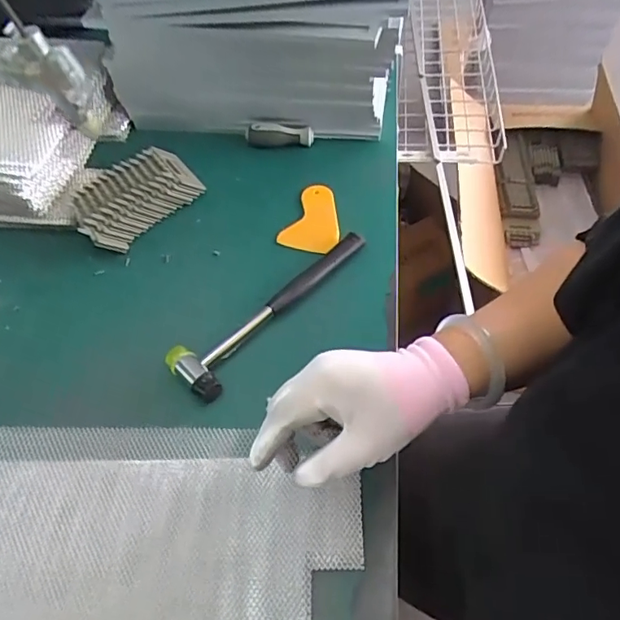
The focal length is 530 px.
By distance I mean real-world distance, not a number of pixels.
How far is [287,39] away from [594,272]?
1.390 ft

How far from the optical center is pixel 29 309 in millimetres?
587

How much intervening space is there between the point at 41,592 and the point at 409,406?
301mm

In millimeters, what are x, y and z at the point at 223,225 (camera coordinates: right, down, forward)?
(-104, -102, 642)

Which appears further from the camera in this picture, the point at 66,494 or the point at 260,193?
the point at 260,193

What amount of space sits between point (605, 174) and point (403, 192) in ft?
1.407

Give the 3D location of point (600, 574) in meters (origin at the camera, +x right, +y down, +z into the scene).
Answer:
(0.139, 0.126, 0.255)

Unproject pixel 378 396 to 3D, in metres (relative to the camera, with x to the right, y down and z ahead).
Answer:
(0.048, 0.060, 0.371)

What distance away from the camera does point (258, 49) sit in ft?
1.954

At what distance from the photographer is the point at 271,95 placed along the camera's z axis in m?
0.664

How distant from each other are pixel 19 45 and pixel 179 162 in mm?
459

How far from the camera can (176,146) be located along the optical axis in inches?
27.63

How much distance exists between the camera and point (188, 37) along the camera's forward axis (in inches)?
23.67

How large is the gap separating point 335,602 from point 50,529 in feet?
0.734

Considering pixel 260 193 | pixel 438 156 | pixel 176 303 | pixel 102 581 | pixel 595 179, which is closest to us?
pixel 102 581

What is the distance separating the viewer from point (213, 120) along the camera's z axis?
724mm

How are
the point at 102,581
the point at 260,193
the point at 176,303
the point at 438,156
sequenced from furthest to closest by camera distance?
1. the point at 438,156
2. the point at 260,193
3. the point at 176,303
4. the point at 102,581

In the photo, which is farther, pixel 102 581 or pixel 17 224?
pixel 17 224

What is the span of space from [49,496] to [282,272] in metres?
0.308

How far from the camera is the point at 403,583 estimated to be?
2.142 ft

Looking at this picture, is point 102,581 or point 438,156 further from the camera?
point 438,156

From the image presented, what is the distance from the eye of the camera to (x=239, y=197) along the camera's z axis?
662 mm

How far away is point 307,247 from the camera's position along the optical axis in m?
0.595
